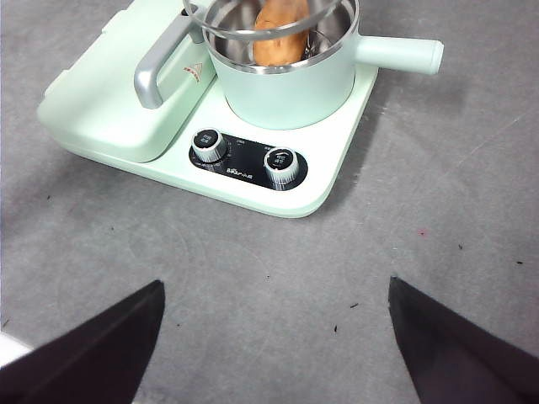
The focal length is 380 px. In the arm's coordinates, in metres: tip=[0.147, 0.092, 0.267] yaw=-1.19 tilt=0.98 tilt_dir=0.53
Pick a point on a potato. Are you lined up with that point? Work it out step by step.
Potato: pixel (278, 20)
Where the gripper would land if lowered vertically: (335, 396)
Offset right in the picture ≈ -0.020 m
Offset up in the picture ≈ 0.318 m
Picture right, in the arm's axes = (cos(yaw), sin(yaw)) = (cos(-1.19), sin(-1.19)) = (0.372, -0.928)
Picture up, in the arm's axes = (-sin(yaw), cos(yaw)) = (0.928, 0.372)
Move = offset right × picture right + offset up × picture up = -0.020 × (0.372, -0.928) + 0.318 × (0.928, 0.372) = (0.288, 0.137) m
Goal = tip + move = (0.147, 0.092) + (0.288, 0.137) = (0.435, 0.229) m
Distance to move = √(0.288² + 0.137²) = 0.319 m
Lined up (within 0.02 m)? 0.319 ≥ 0.02, so no
